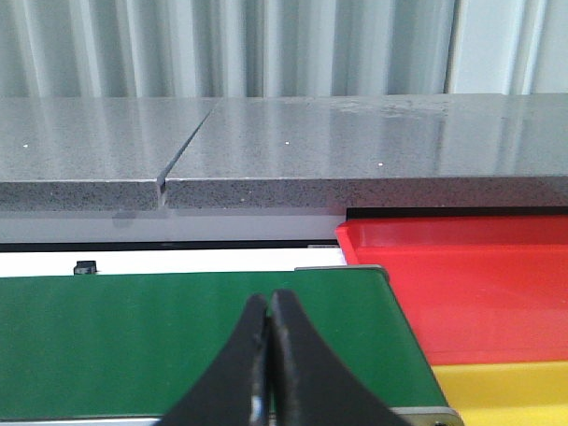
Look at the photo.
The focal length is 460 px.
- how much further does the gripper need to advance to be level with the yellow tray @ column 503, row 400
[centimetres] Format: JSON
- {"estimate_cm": 15.5}
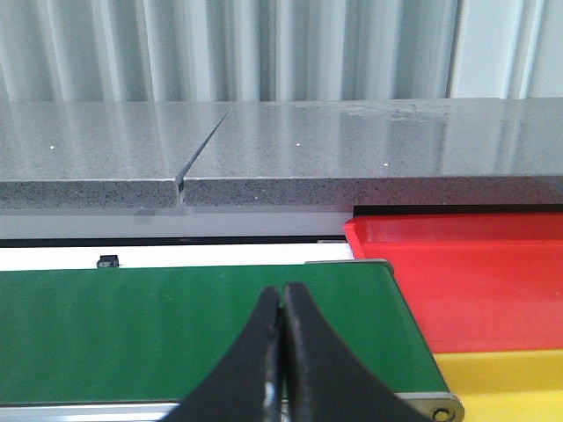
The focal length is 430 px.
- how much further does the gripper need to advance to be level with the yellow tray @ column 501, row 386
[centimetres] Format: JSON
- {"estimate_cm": 15.5}
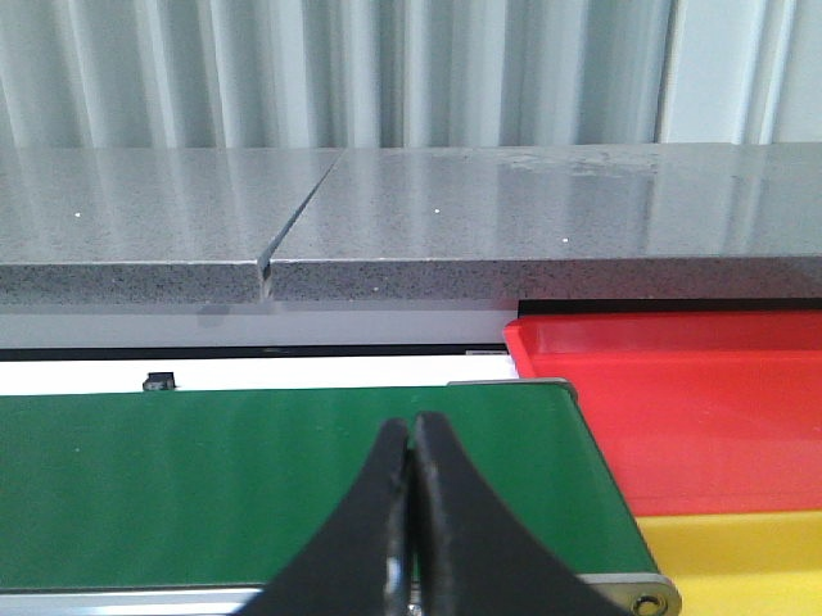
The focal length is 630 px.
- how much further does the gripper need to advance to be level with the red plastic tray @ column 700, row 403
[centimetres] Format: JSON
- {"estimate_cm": 31.9}
